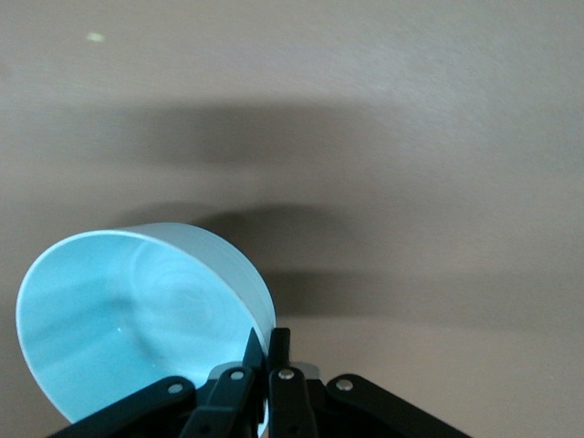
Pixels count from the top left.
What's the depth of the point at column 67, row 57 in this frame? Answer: 18.3 cm
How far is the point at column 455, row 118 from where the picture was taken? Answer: 17.3 cm
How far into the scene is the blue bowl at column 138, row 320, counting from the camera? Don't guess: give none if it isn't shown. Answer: 18.5 cm
